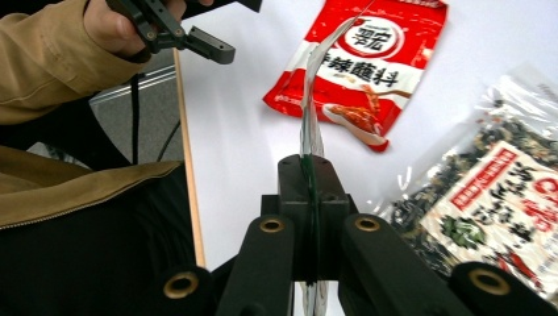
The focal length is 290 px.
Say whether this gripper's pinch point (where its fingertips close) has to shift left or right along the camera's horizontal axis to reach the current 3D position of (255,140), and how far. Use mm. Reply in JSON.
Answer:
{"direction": "left", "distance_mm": 35}

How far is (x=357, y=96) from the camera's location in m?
0.317

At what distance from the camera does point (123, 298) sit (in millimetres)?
298

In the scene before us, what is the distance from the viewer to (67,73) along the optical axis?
12.37 inches

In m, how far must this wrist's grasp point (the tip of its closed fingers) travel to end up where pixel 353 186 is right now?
0.194

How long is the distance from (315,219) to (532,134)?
0.297 m

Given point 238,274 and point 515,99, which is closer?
point 238,274

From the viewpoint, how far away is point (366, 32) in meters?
0.365

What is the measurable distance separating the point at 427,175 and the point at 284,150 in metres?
0.147

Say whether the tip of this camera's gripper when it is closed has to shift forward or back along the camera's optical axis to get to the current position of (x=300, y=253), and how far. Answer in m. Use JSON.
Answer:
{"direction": "back", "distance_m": 0.032}

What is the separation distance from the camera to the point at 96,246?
1.034 feet

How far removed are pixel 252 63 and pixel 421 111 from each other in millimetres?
220

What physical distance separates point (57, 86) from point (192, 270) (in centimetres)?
38.0

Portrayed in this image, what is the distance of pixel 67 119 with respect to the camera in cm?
41.4

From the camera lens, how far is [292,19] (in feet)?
1.335

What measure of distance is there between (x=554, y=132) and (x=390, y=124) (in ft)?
0.472

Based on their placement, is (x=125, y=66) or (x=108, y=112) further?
(x=108, y=112)

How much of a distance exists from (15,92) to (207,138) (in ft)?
0.733

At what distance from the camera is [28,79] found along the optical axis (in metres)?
0.322

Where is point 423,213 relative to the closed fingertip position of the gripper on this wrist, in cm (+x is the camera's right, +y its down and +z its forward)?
(12.0, 4.1, 14.0)

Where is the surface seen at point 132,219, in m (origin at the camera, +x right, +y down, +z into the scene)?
(-0.193, 0.080, 0.376)

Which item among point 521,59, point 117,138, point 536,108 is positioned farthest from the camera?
point 117,138

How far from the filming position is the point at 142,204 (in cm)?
41.1

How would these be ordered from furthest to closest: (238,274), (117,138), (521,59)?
(117,138) > (521,59) > (238,274)

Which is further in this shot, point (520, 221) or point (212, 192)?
point (212, 192)

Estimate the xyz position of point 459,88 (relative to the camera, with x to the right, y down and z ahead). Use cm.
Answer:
(20.3, -7.8, 31.6)

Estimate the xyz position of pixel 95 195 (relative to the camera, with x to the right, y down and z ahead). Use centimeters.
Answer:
(-23.7, 4.7, 36.8)
